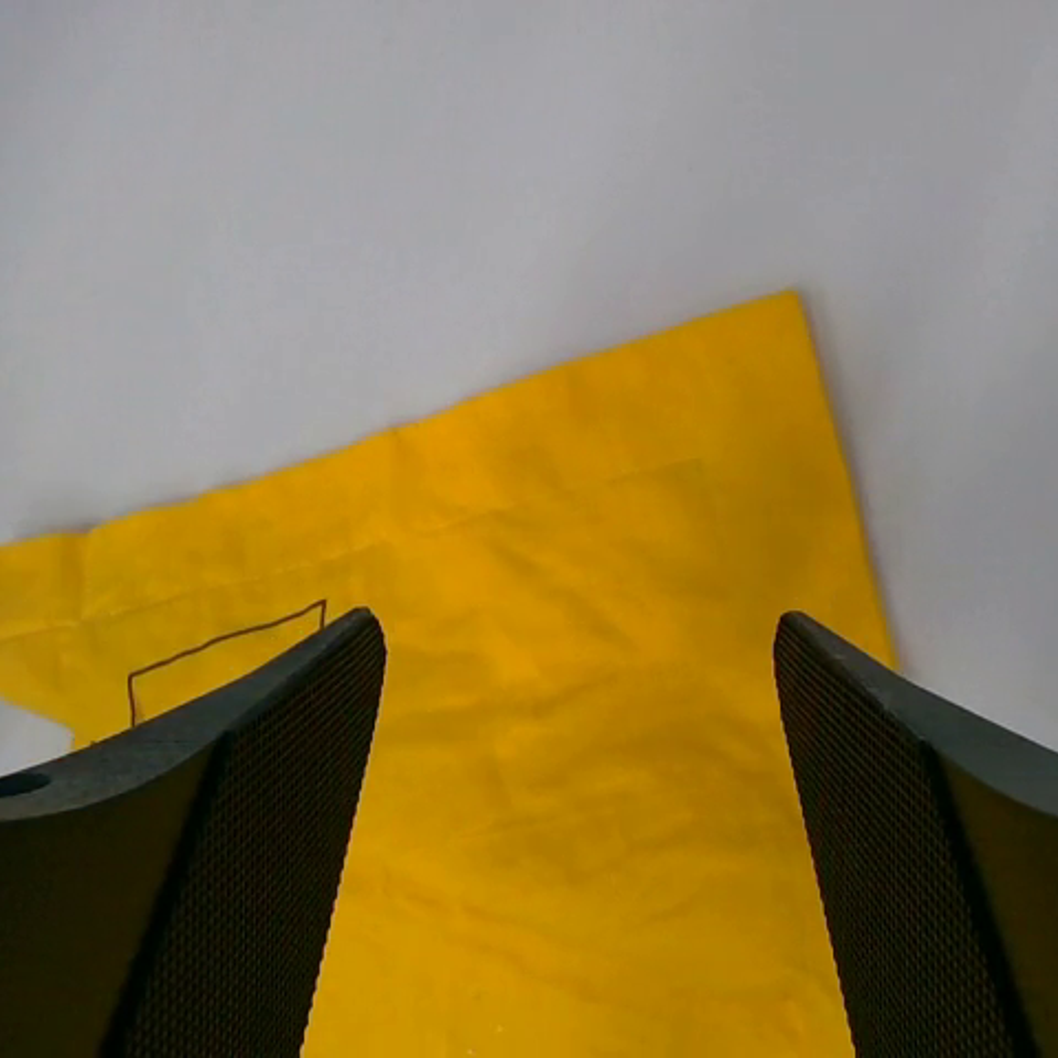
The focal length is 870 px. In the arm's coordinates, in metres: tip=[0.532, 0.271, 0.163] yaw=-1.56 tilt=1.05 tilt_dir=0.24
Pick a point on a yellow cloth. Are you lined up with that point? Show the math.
Yellow cloth: at (578, 549)
Where the gripper would land if it went straight down: (736, 639)
Error right in the image ≈ -0.055 m
Error up in the image ≈ 0.030 m
Image right, in the arm's axes = (cos(yaw), sin(yaw)) = (cos(-1.56), sin(-1.56)) = (0.011, -1.000)
Image up, in the arm's axes = (-sin(yaw), cos(yaw)) = (1.000, 0.011)
Move = error right × image right + error up × image up = -0.055 × (0.011, -1.000) + 0.030 × (1.000, 0.011) = (0.029, 0.055) m
Goal = tip + move = (0.532, 0.271) + (0.029, 0.055) = (0.561, 0.326) m
Length of the move = √(0.029² + 0.055²) = 0.062 m
Lined up (within 0.02 m)? 0.062 ≥ 0.02, so no
